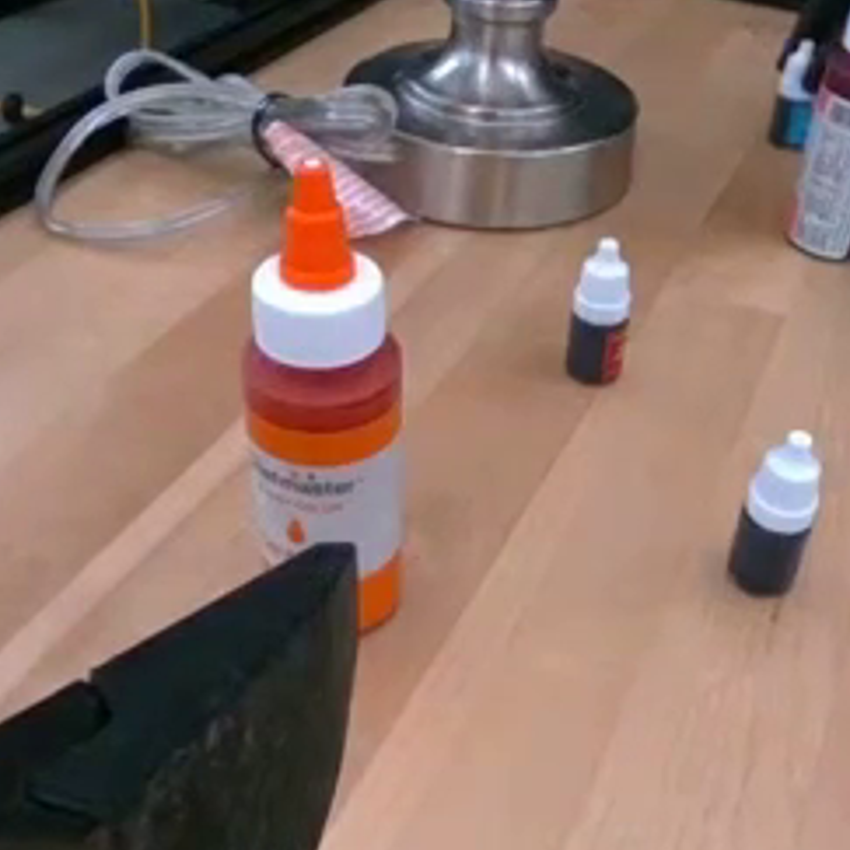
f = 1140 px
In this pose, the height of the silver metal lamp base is 3.7 cm.
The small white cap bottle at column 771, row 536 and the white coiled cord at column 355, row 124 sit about 23.2 cm from each other.
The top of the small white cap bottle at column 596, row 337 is 4.2 cm above the table.
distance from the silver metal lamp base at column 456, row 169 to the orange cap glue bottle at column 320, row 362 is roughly 22.4 cm
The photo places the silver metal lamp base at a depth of 44.2 cm.
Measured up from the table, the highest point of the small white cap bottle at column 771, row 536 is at 4.5 cm.
